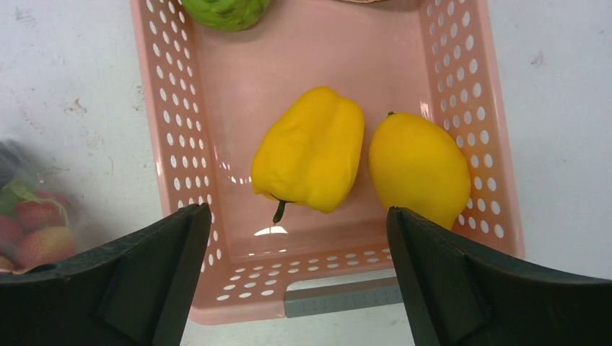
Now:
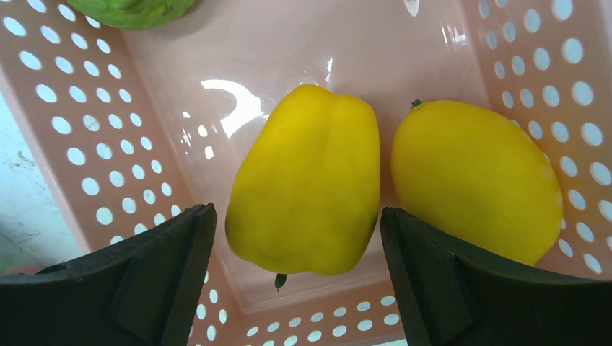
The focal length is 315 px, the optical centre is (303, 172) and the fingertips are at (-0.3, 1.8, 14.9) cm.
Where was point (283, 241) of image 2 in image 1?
[296, 172]
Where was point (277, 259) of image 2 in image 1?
[288, 184]
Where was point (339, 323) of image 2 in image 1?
[312, 265]
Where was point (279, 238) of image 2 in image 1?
[293, 169]
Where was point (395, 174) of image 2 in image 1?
[371, 155]
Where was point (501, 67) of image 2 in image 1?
[444, 103]
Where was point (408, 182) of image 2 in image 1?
[379, 162]
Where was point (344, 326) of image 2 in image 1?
[316, 266]
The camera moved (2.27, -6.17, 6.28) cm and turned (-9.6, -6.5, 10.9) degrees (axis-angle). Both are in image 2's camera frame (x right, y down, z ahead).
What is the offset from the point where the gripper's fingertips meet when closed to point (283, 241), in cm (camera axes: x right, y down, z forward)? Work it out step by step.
Same point in image 1: (296, 172)
Lens distortion: small
Without the rotation = (296, 172) rotated by (9.6, 6.5, -10.9) degrees = (327, 117)
Shift in y = 117 − 241 = -124 px
Pixels from centre = 117 − 172 = -55 px
Depth = (focal length × move down − pixels from centre × move ahead) / shift = (315 × (-6.17) − (-55) × 6.28) / (-124) = (-1943.55 − (-345.4)) / (-124) = -1598.15 / (-124) = 12.9 cm
Right of the camera = (x − centre x) × depth / focal length = (283 − 303) × 12.9 / 315 = -0.8 cm
Down from the camera = (y − centre y) × depth / focal length = (241 − 172) × 12.9 / 315 = 2.8 cm
From the fingertips = (right, down, depth) − fingertips = (-0.8, 2.8, 12.9) − (-0.3, 1.8, 14.9) = (-0.5, 1.0, -2.0) cm
Would closing now pinch that exact spot? yes
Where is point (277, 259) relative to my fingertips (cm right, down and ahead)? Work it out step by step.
Same point in image 1: (288, 184)
Lens distortion: small
Without the rotation = (288, 184) rotated by (9.6, 6.5, -10.9) degrees = (321, 130)
Shift in y = 130 − 259 = -129 px
Pixels from centre = 130 − 172 = -42 px
Depth = (focal length × move down − pixels from centre × move ahead) / shift = (315 × (-6.17) − (-42) × 6.28) / (-129) = (-1943.55 − (-263.76)) / (-129) = -1679.79 / (-129) = 13.0 cm
Right of the camera = (x − centre x) × depth / focal length = (277 − 303) × 13.0 / 315 = -1.1 cm
Down from the camera = (y − centre y) × depth / focal length = (259 − 172) × 13.0 / 315 = 3.6 cm
From the fingertips = (right, down, depth) − fingertips = (-1.1, 3.6, 13.0) − (-0.3, 1.8, 14.9) = (-0.8, 1.8, -1.9) cm
Would closing now pinch that exact spot? maybe
